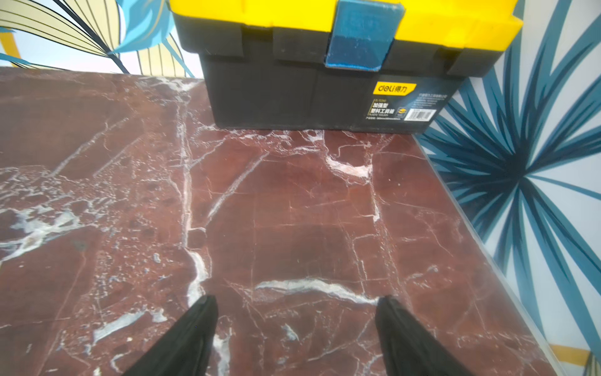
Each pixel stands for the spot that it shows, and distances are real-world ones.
The straight-line distance between the spot at 184,196 and the spot at 47,187 is 138mm.
From the viewpoint of this photo, the spot at 47,187 is 221mm away.
For the spot at 50,331 versus the spot at 184,196, closer to the camera is the spot at 50,331.
The depth of the spot at 376,183 is 280mm.
The camera sees the spot at 526,64 at a depth of 247mm.
Seen from the camera, the spot at 146,54 lies at a depth of 365mm.
The distance of the spot at 50,331 from the spot at 526,64 is about 518mm.
The camera's distance to the spot at 293,234 comes out to 225mm.
